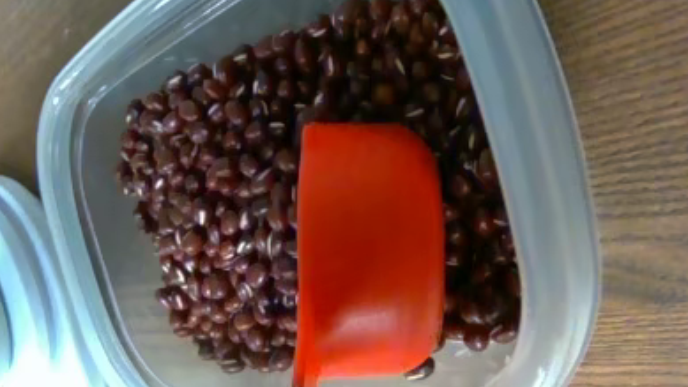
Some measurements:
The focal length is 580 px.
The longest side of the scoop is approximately 5.2 cm.
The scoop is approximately 2.8 cm in width.
